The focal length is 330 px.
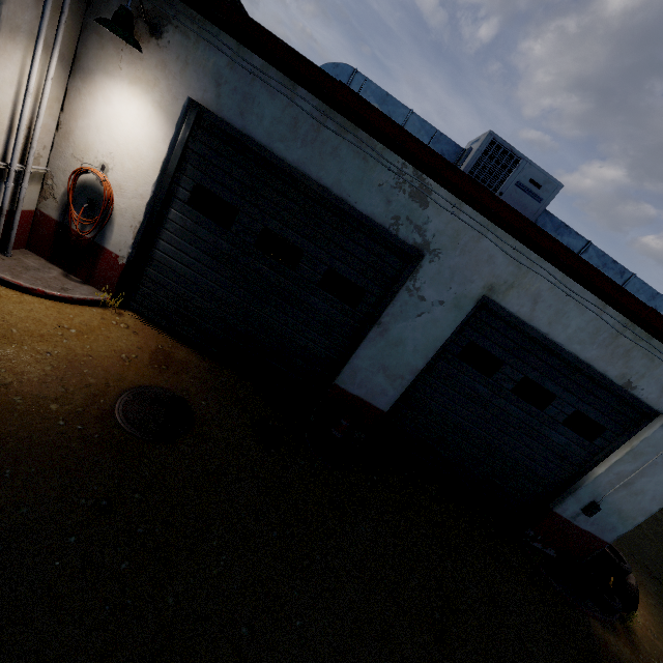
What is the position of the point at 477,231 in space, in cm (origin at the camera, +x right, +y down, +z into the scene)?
(193, -132, 439)

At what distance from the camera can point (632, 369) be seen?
16.1 feet

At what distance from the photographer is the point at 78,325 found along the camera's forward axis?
4469 mm

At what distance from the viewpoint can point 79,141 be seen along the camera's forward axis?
4355 millimetres

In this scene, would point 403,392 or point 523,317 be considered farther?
point 403,392

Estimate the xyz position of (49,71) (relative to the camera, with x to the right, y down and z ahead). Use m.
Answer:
(-3.20, -2.94, 3.76)

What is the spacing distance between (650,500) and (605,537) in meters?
1.03

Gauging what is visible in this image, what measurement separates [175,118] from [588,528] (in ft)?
30.5

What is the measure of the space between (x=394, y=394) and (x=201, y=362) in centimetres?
313

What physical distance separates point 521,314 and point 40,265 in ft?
22.8

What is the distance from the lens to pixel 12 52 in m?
3.44

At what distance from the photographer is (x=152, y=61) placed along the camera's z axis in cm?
398

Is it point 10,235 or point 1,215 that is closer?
point 1,215

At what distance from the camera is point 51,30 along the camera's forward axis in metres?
3.65

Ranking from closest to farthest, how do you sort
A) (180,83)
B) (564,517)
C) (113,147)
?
1. (180,83)
2. (113,147)
3. (564,517)

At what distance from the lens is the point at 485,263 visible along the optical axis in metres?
4.52

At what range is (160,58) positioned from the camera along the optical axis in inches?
156

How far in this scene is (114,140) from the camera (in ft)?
14.2

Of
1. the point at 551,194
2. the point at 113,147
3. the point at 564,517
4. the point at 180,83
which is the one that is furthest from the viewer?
the point at 564,517

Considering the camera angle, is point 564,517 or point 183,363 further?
point 564,517

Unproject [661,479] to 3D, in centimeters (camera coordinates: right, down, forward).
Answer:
(550, 246, 553)

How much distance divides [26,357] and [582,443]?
8021 mm

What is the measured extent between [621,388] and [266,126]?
6395 millimetres
